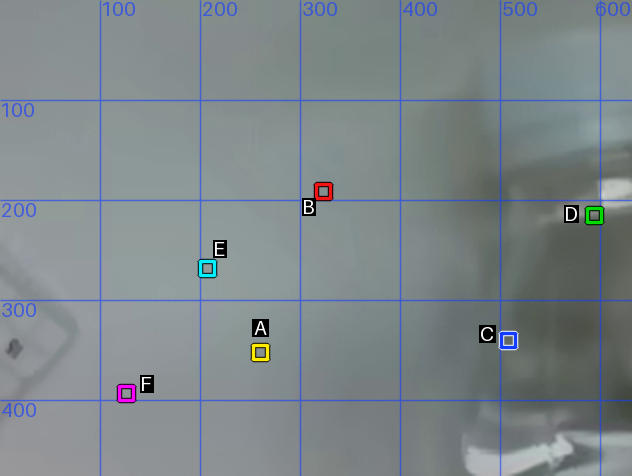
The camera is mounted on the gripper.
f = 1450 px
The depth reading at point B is 9.4 inches.
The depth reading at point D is 8.4 inches.
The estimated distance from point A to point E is 0.6 inches.
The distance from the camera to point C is 8.8 inches.
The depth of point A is 9.3 inches.
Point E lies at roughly 9.3 inches from the camera.
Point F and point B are 1.8 inches apart.
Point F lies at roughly 9.2 inches from the camera.
